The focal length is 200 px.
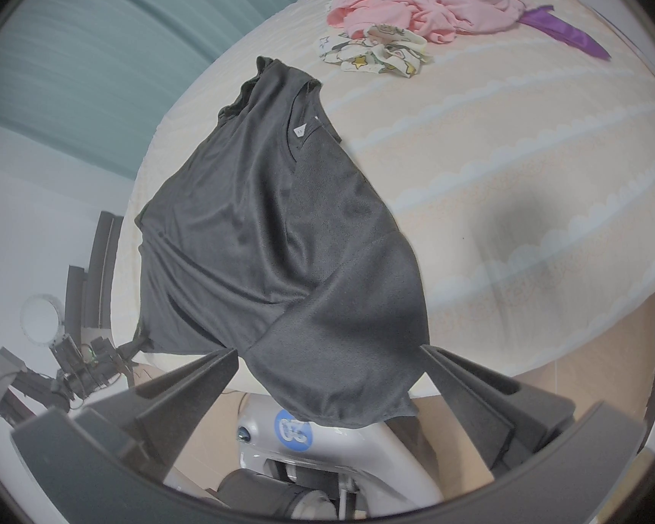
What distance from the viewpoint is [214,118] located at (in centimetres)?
35.6

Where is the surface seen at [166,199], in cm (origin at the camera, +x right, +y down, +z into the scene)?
(-36.6, -13.8, 35.6)

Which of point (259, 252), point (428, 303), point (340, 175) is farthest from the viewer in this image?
point (259, 252)

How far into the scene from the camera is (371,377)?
129mm

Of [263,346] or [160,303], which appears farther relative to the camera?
[160,303]

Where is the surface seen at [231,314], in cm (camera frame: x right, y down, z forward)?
(-10.4, 5.8, 19.8)

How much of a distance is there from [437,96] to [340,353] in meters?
0.252

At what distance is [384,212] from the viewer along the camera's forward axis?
145 millimetres

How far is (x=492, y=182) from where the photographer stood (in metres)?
0.117

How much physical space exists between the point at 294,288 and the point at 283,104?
0.267 m

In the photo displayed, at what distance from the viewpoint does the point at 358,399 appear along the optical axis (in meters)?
0.133

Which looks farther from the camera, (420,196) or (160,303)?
(160,303)

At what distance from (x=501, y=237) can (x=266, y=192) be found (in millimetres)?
220

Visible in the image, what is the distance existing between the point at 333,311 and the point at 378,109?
8.01 inches

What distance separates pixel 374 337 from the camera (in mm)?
129

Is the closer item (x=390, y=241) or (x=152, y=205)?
(x=390, y=241)

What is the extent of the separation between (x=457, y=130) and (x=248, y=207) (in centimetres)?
22.5

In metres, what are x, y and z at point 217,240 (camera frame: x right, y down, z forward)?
(-0.143, -0.027, 0.235)

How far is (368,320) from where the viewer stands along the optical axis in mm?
132

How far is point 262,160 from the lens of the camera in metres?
0.212

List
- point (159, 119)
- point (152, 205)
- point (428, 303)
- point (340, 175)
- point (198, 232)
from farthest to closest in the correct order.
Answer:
point (159, 119)
point (152, 205)
point (198, 232)
point (340, 175)
point (428, 303)

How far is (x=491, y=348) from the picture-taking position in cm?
10.4

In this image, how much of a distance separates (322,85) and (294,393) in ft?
1.199
